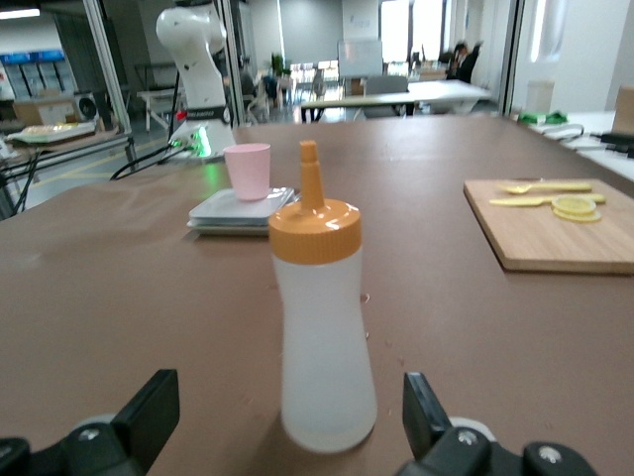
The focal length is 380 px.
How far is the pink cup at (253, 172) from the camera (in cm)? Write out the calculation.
Actual size ~ 6.7 cm
Edges: (228, 172), (269, 172)
Apparent size = 269 - 228 = 41 px
Depth = focal length * actual size / apparent size = 380 * 6.7 / 41 = 62.1 cm
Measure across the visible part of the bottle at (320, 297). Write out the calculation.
Actual size ~ 19.2 cm
Edges: (308, 140), (332, 453)
Apparent size = sqrt((332 - 308)**2 + (453 - 140)**2) = 314 px
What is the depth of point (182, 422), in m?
0.287
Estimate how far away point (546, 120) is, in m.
1.396
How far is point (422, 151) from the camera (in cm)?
109.1
